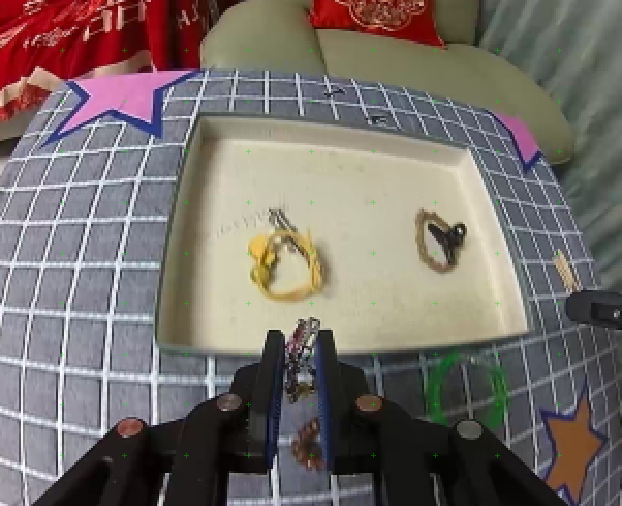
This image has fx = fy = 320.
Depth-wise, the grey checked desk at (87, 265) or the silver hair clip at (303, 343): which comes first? The silver hair clip
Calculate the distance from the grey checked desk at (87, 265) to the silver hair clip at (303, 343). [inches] Approximately 7.9 inches
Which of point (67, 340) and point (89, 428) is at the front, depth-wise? Point (89, 428)
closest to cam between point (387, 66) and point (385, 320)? Point (385, 320)
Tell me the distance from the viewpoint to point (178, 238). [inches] Approximately 8.9 inches
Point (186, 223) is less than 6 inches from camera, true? No
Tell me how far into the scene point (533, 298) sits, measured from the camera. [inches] Approximately 11.1 inches
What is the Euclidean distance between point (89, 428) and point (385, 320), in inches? Approximately 9.2 inches
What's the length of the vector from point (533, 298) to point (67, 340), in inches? Approximately 16.9 inches
